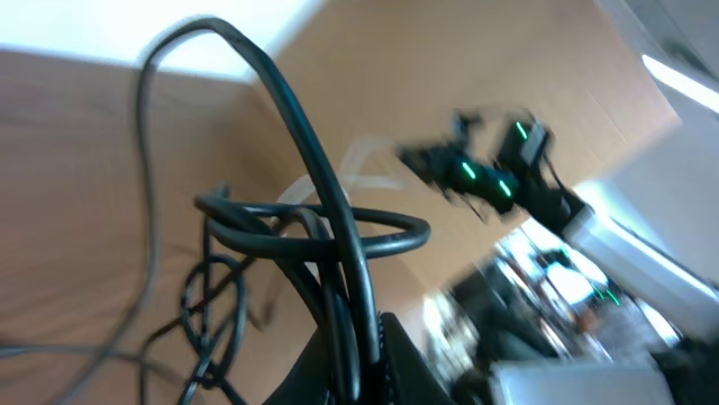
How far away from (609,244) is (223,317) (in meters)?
0.475

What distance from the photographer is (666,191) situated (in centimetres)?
256.3

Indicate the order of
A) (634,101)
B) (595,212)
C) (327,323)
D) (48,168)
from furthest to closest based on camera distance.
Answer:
(634,101)
(595,212)
(48,168)
(327,323)

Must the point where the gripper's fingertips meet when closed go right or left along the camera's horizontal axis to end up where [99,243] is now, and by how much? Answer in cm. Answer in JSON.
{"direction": "left", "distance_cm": 27.6}

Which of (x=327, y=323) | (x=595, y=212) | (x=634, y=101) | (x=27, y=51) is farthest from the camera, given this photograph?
(x=634, y=101)

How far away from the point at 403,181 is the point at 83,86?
0.738 meters

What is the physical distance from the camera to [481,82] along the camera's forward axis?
92.8cm

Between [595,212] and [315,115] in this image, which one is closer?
[595,212]

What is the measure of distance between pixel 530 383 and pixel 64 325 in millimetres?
512

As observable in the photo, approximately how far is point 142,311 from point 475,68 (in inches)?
34.53

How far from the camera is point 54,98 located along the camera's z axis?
460 mm

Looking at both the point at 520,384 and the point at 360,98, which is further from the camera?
the point at 360,98

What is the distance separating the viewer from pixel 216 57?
0.851 meters

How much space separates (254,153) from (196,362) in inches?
20.06

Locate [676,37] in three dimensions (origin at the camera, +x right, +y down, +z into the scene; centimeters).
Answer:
(198.7, -104.1, 228.3)

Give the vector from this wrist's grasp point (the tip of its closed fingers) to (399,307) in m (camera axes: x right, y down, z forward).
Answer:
(0.089, 0.215, 0.771)

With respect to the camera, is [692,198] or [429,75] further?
[692,198]

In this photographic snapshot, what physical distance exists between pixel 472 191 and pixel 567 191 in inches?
4.70

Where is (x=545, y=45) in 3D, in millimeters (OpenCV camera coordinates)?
(445, -381, 879)

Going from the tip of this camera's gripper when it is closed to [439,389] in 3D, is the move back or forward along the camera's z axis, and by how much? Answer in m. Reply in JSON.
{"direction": "back", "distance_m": 0.038}

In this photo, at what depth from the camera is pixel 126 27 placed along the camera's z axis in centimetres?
57.4

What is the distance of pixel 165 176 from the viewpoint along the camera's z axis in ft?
1.738

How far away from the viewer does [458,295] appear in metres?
3.011

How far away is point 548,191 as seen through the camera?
0.458 meters

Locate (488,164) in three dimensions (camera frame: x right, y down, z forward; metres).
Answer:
(0.178, -0.054, 0.515)

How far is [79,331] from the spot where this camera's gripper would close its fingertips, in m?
0.338

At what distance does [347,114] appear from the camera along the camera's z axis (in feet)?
3.303
